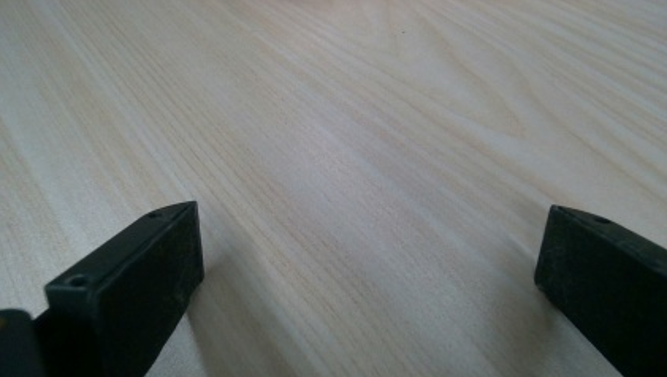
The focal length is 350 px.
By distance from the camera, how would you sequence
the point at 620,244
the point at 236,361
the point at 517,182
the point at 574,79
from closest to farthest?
the point at 620,244
the point at 236,361
the point at 517,182
the point at 574,79

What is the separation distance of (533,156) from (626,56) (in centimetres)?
6.9

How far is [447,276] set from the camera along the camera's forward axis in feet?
0.318

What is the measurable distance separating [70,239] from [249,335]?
0.062 meters

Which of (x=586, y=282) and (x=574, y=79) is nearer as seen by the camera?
(x=586, y=282)

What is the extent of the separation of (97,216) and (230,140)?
0.154ft

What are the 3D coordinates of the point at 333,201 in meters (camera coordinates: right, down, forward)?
(0.000, 0.004, 0.108)

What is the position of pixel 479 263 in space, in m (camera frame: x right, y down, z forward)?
(0.042, 0.022, 0.099)

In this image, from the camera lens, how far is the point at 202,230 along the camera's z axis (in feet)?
0.339

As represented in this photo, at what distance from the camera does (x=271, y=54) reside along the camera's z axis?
0.450 ft

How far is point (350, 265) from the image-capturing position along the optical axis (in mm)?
99

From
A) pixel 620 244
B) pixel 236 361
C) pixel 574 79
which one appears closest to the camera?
pixel 620 244

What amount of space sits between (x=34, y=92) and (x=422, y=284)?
155 mm

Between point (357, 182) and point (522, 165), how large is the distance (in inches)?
2.17

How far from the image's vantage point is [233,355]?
0.088 meters

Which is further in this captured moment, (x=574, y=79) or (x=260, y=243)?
(x=574, y=79)

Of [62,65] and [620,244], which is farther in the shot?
[62,65]

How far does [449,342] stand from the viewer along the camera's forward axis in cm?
8.9

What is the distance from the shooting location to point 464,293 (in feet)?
0.311

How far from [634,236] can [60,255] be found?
0.142m

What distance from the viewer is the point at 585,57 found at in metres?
0.136

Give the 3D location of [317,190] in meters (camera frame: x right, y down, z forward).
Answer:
(-0.005, 0.001, 0.109)

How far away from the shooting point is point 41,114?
0.408 ft
